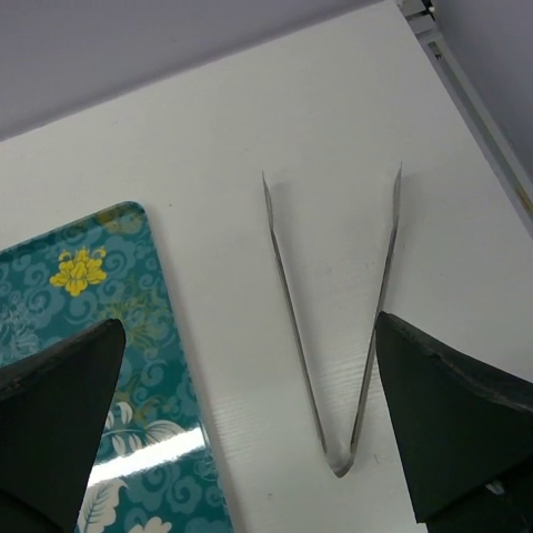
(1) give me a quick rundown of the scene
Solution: A white surface holds a pair of open metal tongs and, on the left, a teal tray with a floral and swirl pattern. Two dark gripper fingers come in from the left and right edges. There's a plain greyish wall-like surface behind, and a bright glare strip on the tray.
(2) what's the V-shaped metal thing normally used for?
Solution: Gripping and picking up items, like tongs
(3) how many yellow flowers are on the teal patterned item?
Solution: One
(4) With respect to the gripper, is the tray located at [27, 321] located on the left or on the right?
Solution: Left
